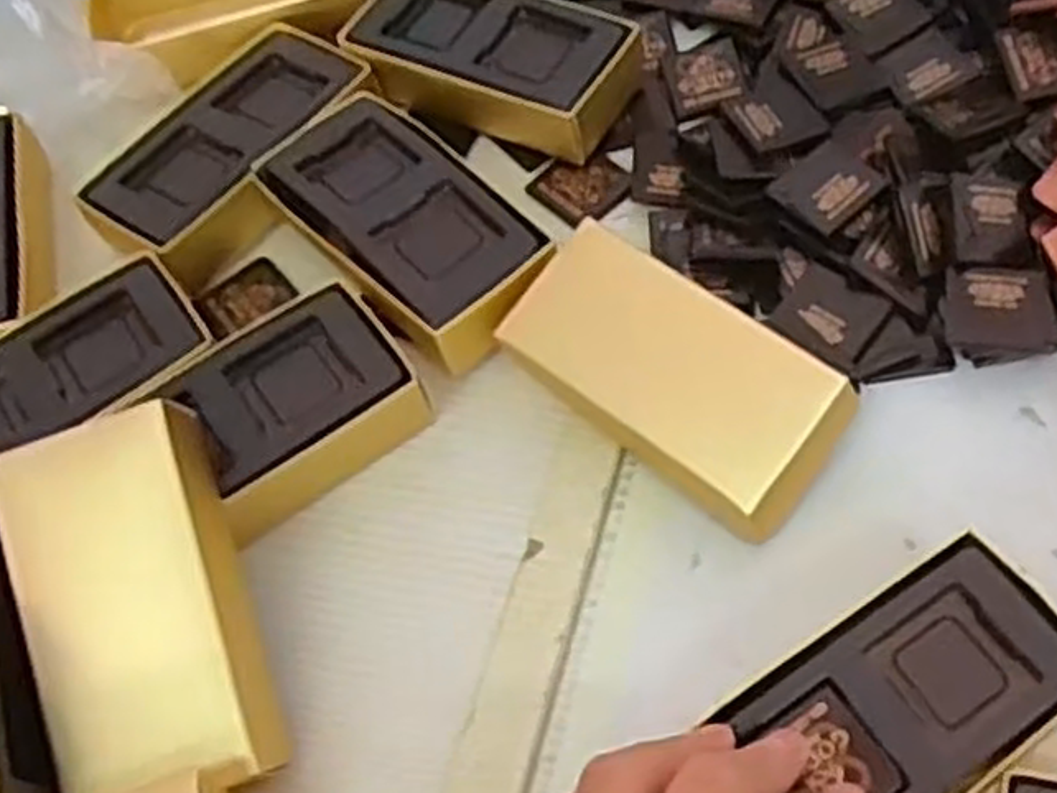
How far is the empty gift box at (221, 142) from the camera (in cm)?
47.3
